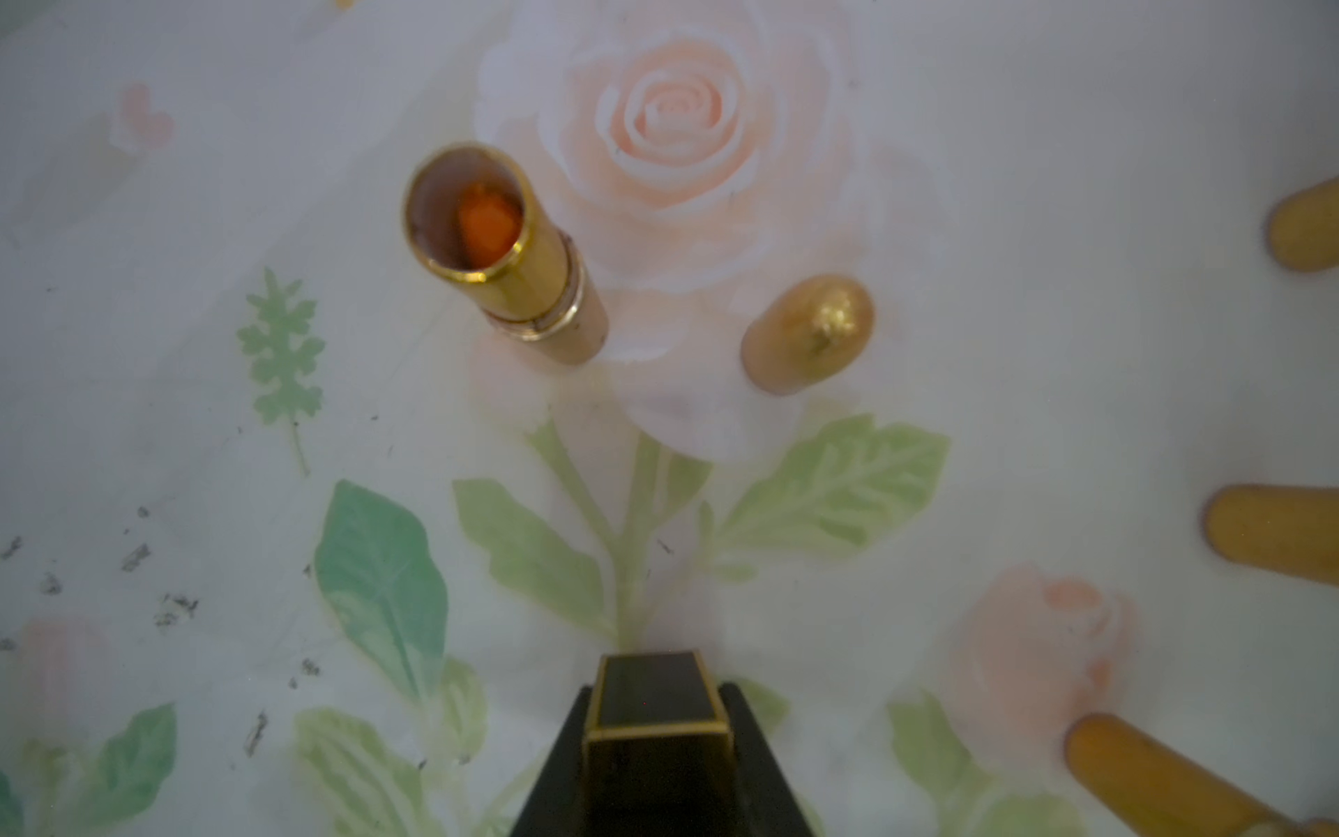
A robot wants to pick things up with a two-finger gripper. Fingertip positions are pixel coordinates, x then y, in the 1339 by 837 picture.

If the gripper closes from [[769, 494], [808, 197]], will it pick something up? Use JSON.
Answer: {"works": true}

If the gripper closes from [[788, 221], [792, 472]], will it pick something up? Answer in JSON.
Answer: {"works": true}

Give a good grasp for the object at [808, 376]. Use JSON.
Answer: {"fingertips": [[738, 269], [837, 428]]}

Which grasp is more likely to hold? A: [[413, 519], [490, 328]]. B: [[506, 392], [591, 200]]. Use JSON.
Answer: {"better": "B", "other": "finger_hits_object"}

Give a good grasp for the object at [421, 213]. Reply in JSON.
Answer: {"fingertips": [[465, 377], [616, 207]]}

